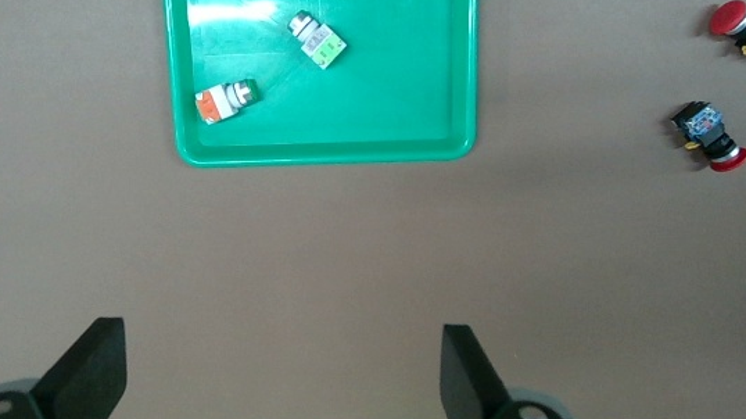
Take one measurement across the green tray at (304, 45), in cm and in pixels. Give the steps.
True size ≈ 33.7 cm
Opposite edges: (168, 50), (475, 40)
Size in pixels = √((475 − 168)² + (50 − 40)²) = 307 px
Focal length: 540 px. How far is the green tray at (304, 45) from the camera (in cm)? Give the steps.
Distance = focal length × true size / size in pixels = 540 × 33.7 / 307 = 59.3 cm
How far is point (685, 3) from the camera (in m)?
0.587
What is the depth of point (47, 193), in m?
0.652
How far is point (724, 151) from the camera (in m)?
0.591
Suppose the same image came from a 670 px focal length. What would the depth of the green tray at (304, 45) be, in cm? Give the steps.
Distance = focal length × true size / size in pixels = 670 × 33.7 / 307 = 73.5 cm
